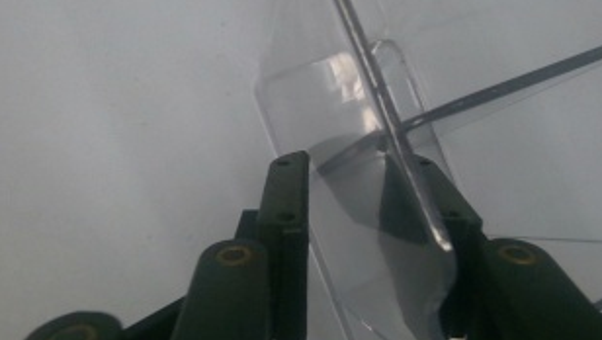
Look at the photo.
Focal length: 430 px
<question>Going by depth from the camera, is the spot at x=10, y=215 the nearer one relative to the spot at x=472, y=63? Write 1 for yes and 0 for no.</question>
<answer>1</answer>
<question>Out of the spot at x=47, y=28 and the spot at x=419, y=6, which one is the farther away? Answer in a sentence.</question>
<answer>When the spot at x=47, y=28 and the spot at x=419, y=6 are compared by camera distance, the farther is the spot at x=419, y=6.</answer>
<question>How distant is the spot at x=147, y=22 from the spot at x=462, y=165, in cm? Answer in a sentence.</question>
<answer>From the spot at x=462, y=165 to the spot at x=147, y=22 it is 13.0 centimeters.</answer>
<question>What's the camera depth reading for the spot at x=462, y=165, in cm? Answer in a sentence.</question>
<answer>The distance between the lens and the spot at x=462, y=165 is 16.7 centimeters.</answer>
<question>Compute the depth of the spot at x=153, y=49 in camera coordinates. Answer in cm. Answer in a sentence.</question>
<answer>From the viewpoint of this photo, the spot at x=153, y=49 is 15.1 centimeters away.</answer>
